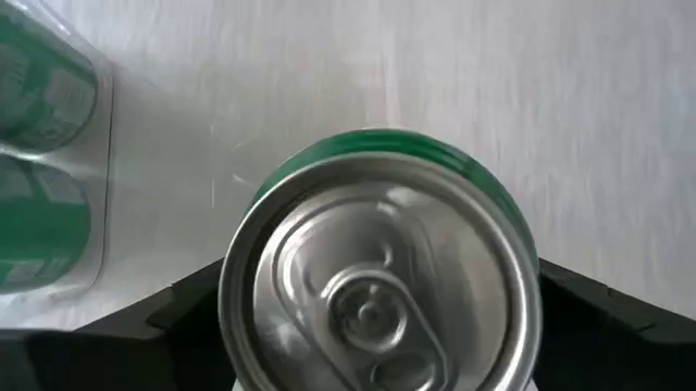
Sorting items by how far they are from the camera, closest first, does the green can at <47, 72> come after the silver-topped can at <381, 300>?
Yes.
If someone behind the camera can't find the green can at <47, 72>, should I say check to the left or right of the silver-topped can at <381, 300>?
Left.
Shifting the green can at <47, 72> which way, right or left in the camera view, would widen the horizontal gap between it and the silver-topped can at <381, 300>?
Left.
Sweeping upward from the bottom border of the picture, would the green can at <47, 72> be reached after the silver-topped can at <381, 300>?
Yes.
